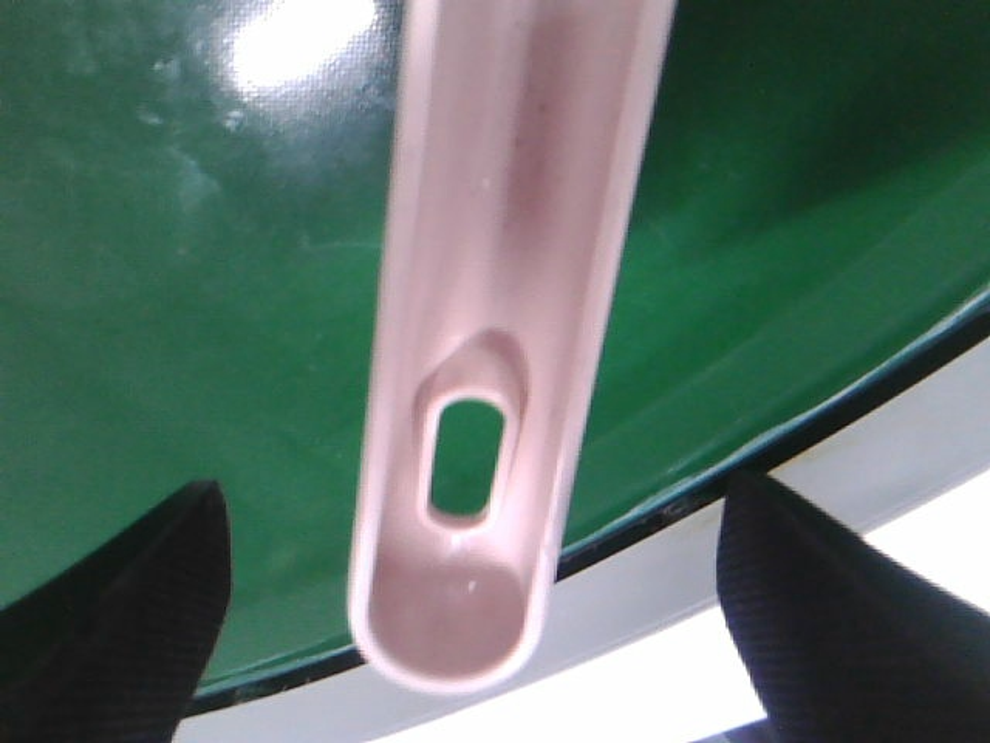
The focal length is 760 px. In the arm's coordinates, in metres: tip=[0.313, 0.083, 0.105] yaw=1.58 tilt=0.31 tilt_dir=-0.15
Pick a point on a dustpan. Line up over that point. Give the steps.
Dustpan: at (495, 232)
Going straight down, the gripper lands at: (478, 502)
Error right in the image ≈ 0.001 m
Error up in the image ≈ 0.028 m
Image right, in the arm's axes = (cos(yaw), sin(yaw)) = (cos(1.58), sin(1.58)) = (-0.009, 1.000)
Image up, in the arm's axes = (-sin(yaw), cos(yaw)) = (-1.000, -0.009)
Move = error right × image right + error up × image up = 0.001 × (-0.009, 1.000) + 0.028 × (-1.000, -0.009) = (-0.028, 0.001) m
Target = tip + move = (0.313, 0.083) + (-0.028, 0.001) = (0.285, 0.084) m
Distance to move = √((-0.028)² + 0.001²) = 0.028 m
Lined up already (within 0.02 m)? 0.028 ≥ 0.02, so no
